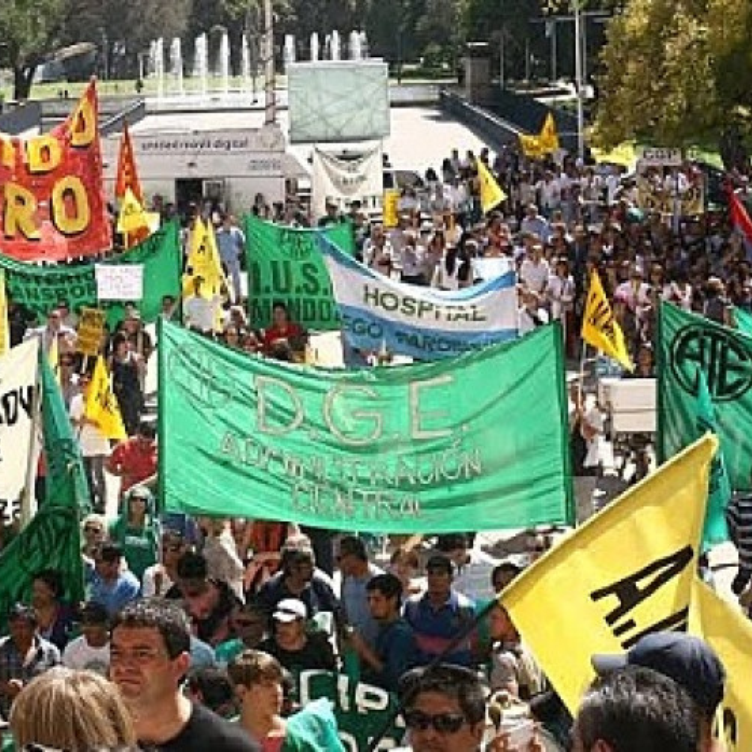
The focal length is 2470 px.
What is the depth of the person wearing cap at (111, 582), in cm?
1110.9
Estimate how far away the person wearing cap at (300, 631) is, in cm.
950.0
